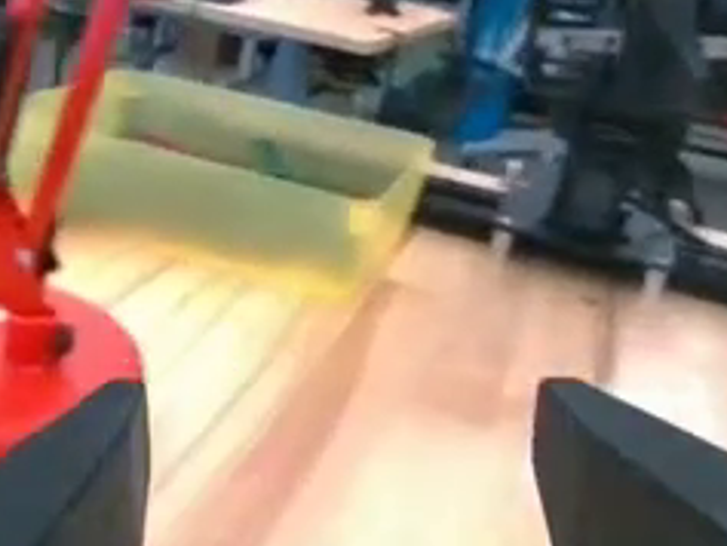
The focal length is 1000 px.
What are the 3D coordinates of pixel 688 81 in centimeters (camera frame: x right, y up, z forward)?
(13.8, 8.3, 44.2)

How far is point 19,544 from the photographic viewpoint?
6.7cm

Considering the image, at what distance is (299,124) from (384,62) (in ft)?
4.648

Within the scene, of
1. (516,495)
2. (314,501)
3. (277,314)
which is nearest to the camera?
(314,501)

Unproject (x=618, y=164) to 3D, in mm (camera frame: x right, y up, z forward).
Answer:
(176, 76, 716)

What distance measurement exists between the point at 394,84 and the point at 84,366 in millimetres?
1855

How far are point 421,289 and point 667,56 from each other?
22.3cm

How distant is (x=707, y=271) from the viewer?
71.0 cm

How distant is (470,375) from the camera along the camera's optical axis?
0.538 meters

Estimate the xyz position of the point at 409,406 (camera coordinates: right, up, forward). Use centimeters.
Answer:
(2.1, -6.6, 49.6)

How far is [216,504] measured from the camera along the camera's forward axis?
390 mm

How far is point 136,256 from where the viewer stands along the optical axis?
59.8cm

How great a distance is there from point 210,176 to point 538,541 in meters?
0.284

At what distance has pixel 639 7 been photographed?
18.95 inches

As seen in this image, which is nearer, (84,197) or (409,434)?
(409,434)

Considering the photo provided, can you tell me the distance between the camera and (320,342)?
542mm

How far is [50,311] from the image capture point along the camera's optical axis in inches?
15.90

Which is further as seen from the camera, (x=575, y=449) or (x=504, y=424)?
(x=504, y=424)

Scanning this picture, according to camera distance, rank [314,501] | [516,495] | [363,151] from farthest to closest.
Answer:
1. [363,151]
2. [516,495]
3. [314,501]

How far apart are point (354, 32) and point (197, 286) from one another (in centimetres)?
153.8

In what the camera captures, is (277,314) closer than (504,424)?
No

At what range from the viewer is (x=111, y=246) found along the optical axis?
60.0 cm

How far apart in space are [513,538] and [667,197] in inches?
15.46
